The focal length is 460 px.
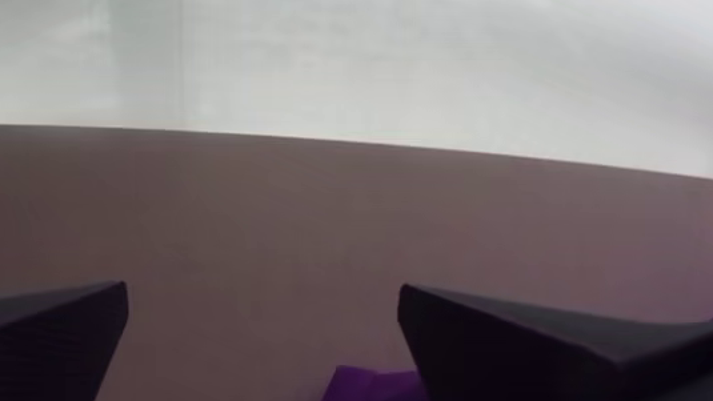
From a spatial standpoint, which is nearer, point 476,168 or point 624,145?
point 476,168

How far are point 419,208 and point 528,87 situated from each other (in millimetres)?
287

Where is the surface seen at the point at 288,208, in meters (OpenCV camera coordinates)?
(-0.051, 0.006, 0.345)

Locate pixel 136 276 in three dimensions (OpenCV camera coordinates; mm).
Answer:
(-141, 51, 272)

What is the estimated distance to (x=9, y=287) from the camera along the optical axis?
236 millimetres

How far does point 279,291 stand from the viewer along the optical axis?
0.294 metres

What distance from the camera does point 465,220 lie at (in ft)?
1.248

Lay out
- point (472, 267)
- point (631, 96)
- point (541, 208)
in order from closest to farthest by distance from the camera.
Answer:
point (472, 267)
point (541, 208)
point (631, 96)

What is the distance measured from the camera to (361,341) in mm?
283

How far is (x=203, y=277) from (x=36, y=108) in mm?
362

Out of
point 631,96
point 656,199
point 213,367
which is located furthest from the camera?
point 631,96

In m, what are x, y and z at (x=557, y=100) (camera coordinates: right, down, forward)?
(0.280, -0.129, 0.576)

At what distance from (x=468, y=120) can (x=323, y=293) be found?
14.12 inches

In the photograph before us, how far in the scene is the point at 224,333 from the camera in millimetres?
263

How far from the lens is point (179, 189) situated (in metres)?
0.331

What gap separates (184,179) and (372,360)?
0.197 m

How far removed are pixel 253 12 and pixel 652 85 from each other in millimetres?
586

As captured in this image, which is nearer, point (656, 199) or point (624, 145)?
point (656, 199)

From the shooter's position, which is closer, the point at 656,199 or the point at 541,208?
the point at 541,208

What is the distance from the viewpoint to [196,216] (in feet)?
1.043

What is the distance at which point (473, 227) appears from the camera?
0.377 meters

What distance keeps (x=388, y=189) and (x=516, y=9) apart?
0.276 metres

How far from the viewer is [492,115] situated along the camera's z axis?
57.3 cm
